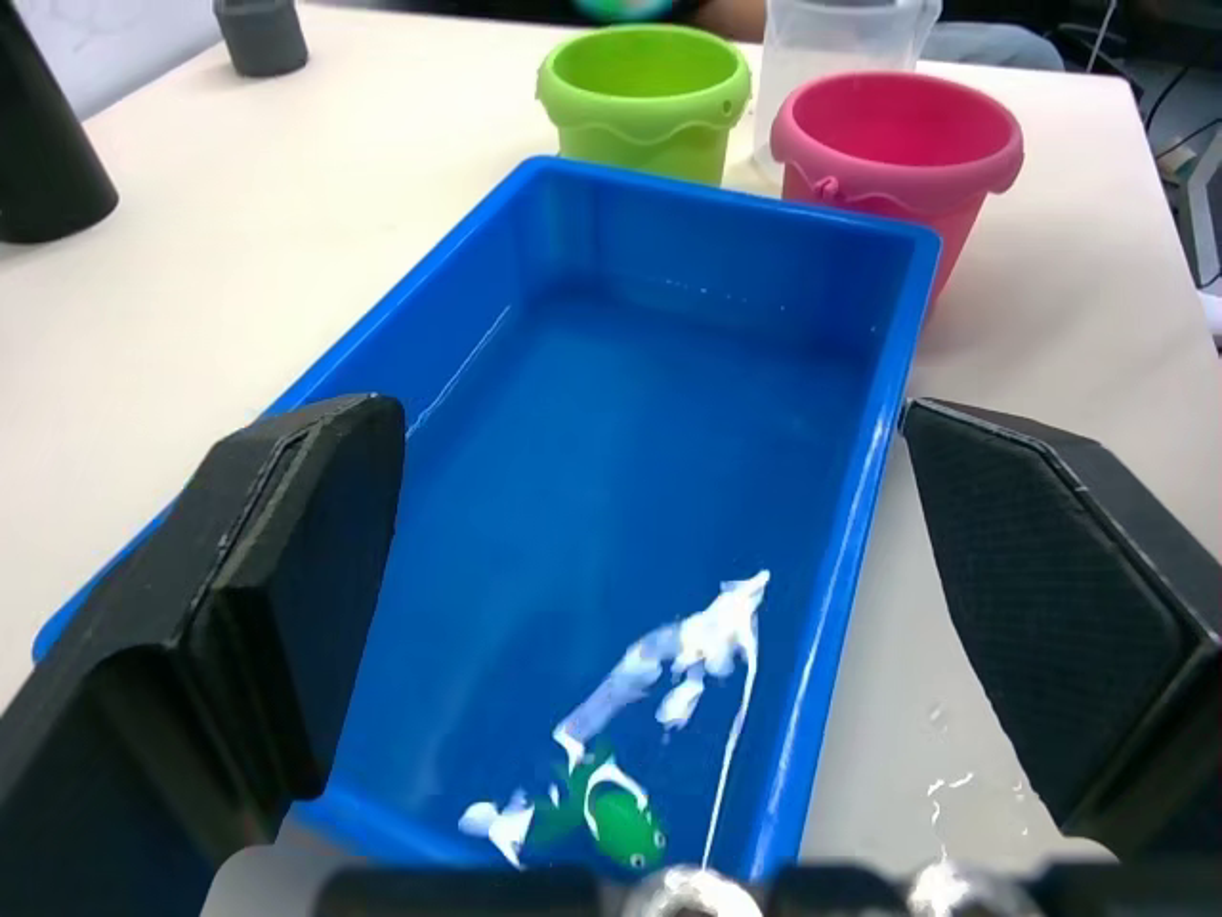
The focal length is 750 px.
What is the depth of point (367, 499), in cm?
8.0
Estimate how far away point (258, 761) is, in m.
0.065
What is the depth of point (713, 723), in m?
0.227
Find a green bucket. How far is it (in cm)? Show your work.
Pixel: (676, 109)
Endpoints: (538, 75), (741, 114)
Span in pixels = sqrt((741 - 538)^2 + (114 - 75)^2) = 207 px
Real span ≈ 10.5 cm
Depth = focal length * real span / span in pixels = 750 * 10.5 / 207 = 38.0 cm
